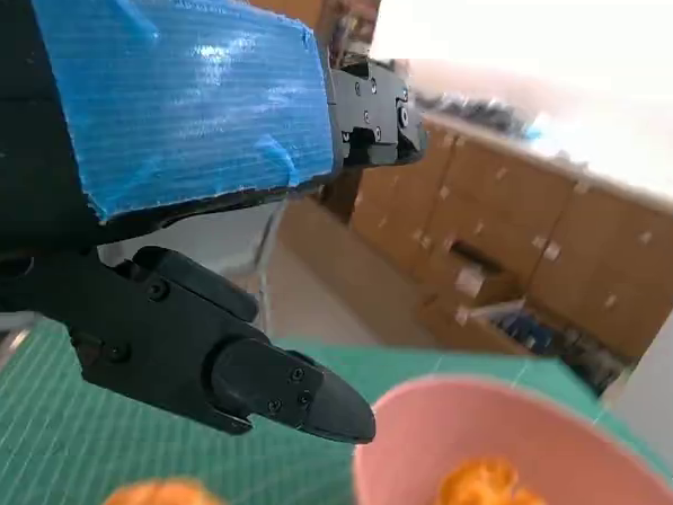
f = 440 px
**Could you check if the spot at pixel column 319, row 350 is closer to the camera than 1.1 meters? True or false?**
true

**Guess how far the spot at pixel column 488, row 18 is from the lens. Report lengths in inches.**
Somewhere near 90.7 inches.

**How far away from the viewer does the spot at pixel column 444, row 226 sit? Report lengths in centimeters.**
Around 222.4 centimeters.

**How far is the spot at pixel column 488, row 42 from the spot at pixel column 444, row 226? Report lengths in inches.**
Somewhere around 39.5 inches.

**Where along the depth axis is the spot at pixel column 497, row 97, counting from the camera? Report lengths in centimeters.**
That's 228.5 centimeters.

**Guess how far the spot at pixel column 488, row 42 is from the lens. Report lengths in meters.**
2.310 meters, roughly.

